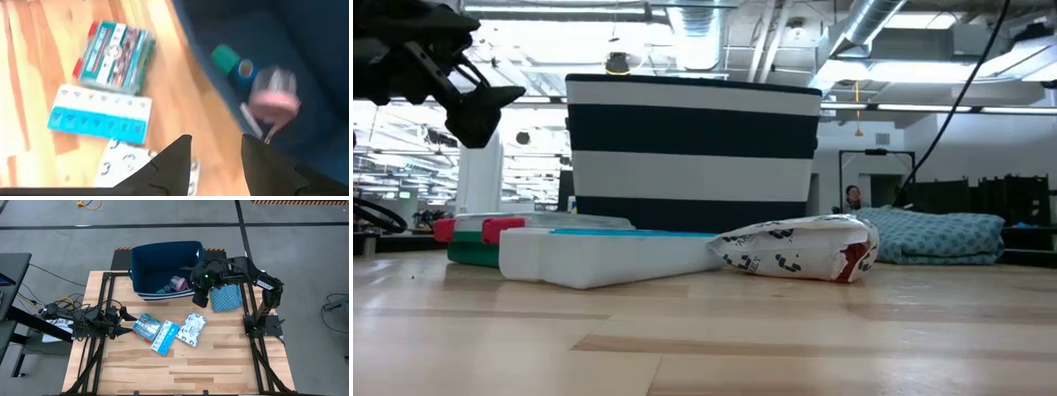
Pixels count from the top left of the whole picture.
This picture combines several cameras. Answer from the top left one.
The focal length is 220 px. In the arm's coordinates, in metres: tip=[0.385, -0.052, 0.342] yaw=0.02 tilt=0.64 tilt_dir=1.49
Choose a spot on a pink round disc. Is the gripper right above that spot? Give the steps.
Pink round disc: at (274, 99)
Spot straight below the gripper: (187, 161)
Error right in the picture ≈ 0.160 m
Error up in the picture ≈ 0.113 m
Picture right, in the arm's axes = (cos(yaw), sin(yaw)) = (cos(0.02), sin(0.02)) = (1.000, 0.020)
Picture up, in the arm's axes = (-sin(yaw), cos(yaw)) = (-0.020, 1.000)
Move = error right * picture right + error up * picture up = 0.160 * (1.000, 0.020) + 0.113 * (-0.020, 1.000) = (0.158, 0.116) m
Goal = tip + move = (0.385, -0.052) + (0.158, 0.116) = (0.543, 0.064) m
Distance to move = sqrt(0.158^2 + 0.116^2) = 0.196 m
Lined up (within 0.02 m)? 0.196 >= 0.02, so no
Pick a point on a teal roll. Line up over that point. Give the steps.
Teal roll: at (225, 57)
Spot straight below the gripper: (187, 161)
Error right in the picture ≈ 0.078 m
Error up in the picture ≈ 0.221 m
Picture right, in the arm's axes = (cos(yaw), sin(yaw)) = (cos(0.02), sin(0.02)) = (1.000, 0.020)
Picture up, in the arm's axes = (-sin(yaw), cos(yaw)) = (-0.020, 1.000)
Move = error right * picture right + error up * picture up = 0.078 * (1.000, 0.020) + 0.221 * (-0.020, 1.000) = (0.074, 0.223) m
Goal = tip + move = (0.385, -0.052) + (0.074, 0.223) = (0.459, 0.171) m
Distance to move = sqrt(0.074^2 + 0.223^2) = 0.235 m
Lined up to begin with (within 0.02 m)? 0.235 >= 0.02, so no
